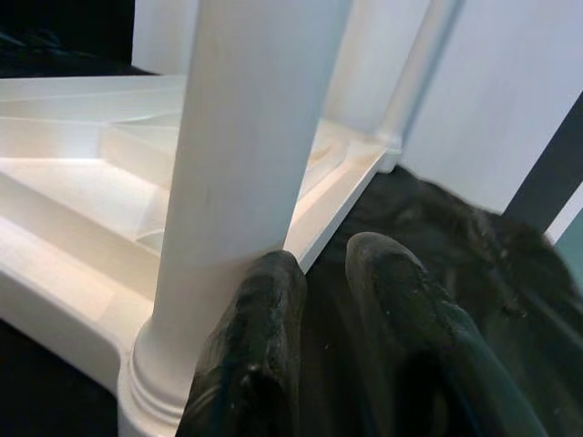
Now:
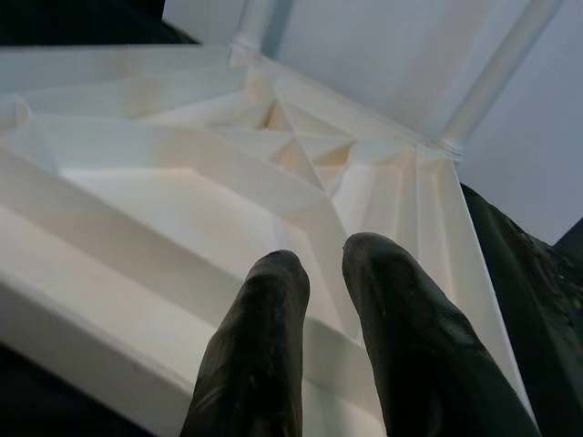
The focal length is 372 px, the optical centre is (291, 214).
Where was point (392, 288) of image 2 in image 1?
on the gripper
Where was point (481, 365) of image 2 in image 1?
on the gripper
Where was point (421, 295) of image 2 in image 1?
on the gripper
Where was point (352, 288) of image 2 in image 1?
on the gripper
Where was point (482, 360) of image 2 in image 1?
on the gripper
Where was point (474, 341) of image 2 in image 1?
on the gripper
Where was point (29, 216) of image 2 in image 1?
out of view
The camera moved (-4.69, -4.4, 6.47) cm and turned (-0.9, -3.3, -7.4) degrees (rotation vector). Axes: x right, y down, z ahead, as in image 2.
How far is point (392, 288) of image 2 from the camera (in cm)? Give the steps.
Match in image 1: it moves with the camera, so can't triangulate
Estimated depth: about 7.2 cm
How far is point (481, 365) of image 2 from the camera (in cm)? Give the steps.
Match in image 1: it moves with the camera, so can't triangulate
Estimated depth: about 5.8 cm
